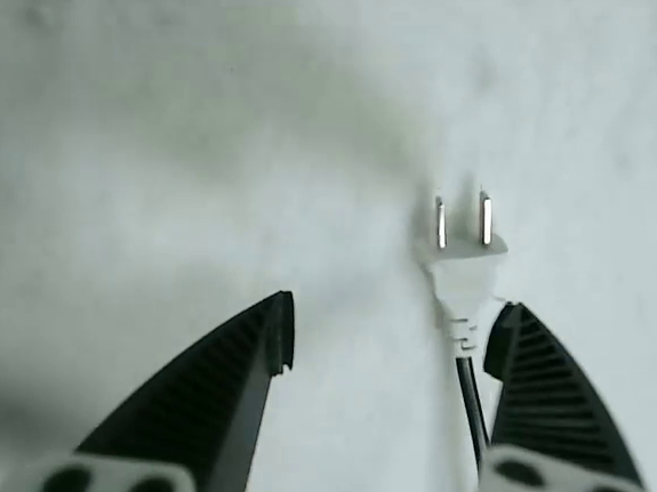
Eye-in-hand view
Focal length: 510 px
Which is the more distant of the spot at 347,434 and the prongs at 483,217?
Answer:
The spot at 347,434.
How far apart are the prongs at 483,217 and the spot at 306,63 in real space, point to point?
Answer:
6.8 centimetres.
Camera distance of the spot at 71,53?
Answer:
13.8 centimetres.
Taking 8 centimetres as the threshold, is the spot at 433,160 beyond it from the camera? Yes or no?
Answer:
Yes.
What's the depth to the bench at 123,140?
Answer:
14.7 centimetres.
Which of these two is further from the camera: the spot at 385,353, the spot at 238,57?
Answer:
The spot at 385,353.
Find the depth of the spot at 306,63.
Answer:
13.7 centimetres.
